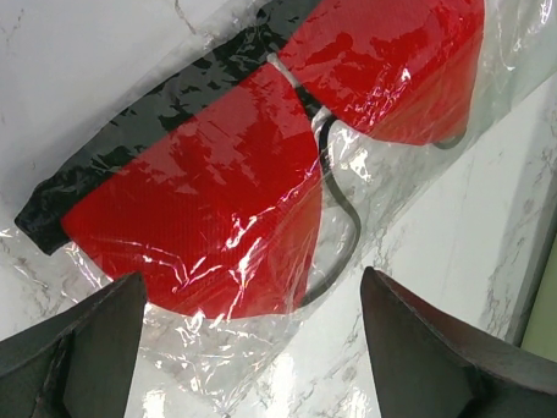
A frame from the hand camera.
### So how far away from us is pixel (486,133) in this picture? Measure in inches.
Approx. 13.0 inches

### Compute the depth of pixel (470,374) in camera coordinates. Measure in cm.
Approx. 7.5 centimetres

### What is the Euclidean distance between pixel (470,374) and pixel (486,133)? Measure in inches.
Approx. 11.3 inches

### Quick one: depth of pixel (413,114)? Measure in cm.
Approx. 27.0 centimetres

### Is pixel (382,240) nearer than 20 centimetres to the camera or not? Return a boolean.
False

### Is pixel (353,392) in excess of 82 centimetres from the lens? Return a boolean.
False

